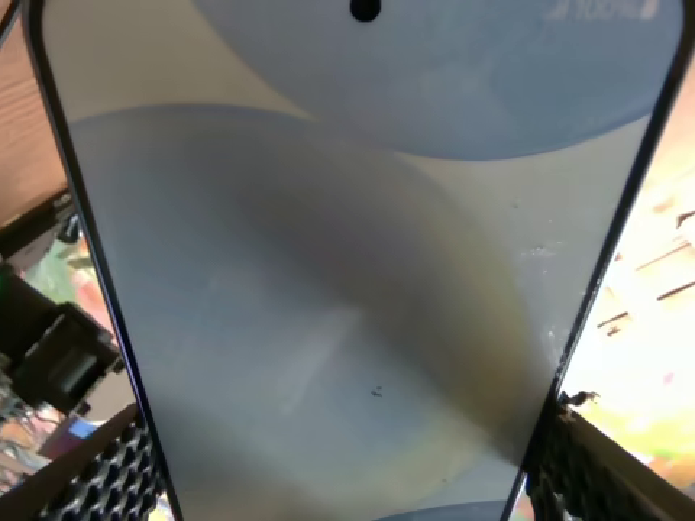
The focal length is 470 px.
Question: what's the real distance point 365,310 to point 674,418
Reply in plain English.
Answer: A straight line from point 365,310 to point 674,418 would be 49 in long.

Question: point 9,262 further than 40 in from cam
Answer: no

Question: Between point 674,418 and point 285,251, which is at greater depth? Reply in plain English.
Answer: For point 674,418 versus point 285,251, the deeper object is point 674,418.

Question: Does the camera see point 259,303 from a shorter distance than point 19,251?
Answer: yes

